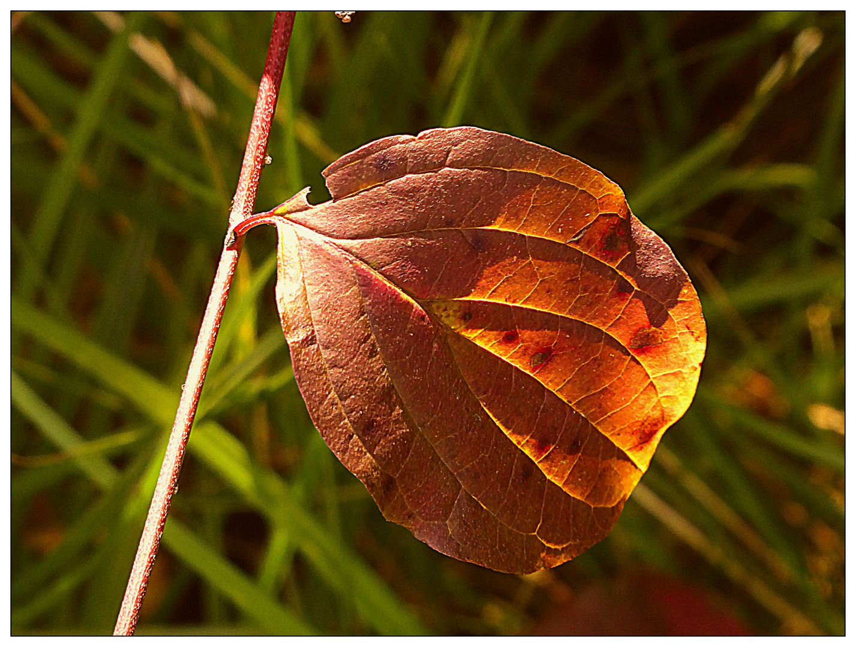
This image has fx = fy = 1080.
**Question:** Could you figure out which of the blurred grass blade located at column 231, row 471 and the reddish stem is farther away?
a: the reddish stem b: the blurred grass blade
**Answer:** b: the blurred grass blade

